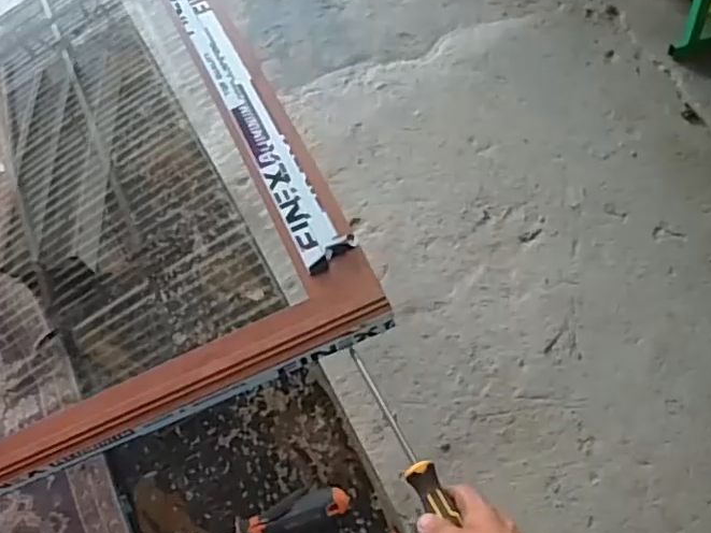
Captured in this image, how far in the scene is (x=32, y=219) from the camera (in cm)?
71.3

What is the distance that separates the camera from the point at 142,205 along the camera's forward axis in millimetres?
735

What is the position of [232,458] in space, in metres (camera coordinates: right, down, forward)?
(-0.117, 0.187, 0.620)

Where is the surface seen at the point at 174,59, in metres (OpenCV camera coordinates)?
(-0.226, -0.279, 0.824)

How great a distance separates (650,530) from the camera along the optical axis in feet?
4.016

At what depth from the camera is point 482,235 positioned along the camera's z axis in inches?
60.03

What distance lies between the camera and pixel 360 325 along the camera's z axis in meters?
0.596

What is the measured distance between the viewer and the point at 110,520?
1.942 feet

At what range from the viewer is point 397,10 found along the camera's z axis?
1.852 metres

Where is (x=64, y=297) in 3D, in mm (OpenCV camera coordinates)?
(-316, 29, 677)

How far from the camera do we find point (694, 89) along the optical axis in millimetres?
1614

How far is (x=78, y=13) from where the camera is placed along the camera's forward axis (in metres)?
0.885
